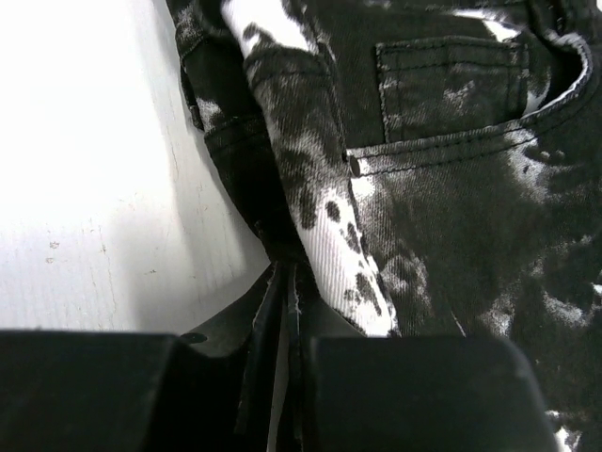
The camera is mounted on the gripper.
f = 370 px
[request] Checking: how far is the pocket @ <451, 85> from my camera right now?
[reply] About 15.6 cm.
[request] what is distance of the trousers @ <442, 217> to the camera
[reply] About 14.8 cm.
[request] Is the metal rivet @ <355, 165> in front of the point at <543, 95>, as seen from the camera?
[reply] Yes.
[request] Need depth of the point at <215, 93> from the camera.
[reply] About 13.4 cm.
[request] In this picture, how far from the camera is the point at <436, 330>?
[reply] About 14.0 cm.
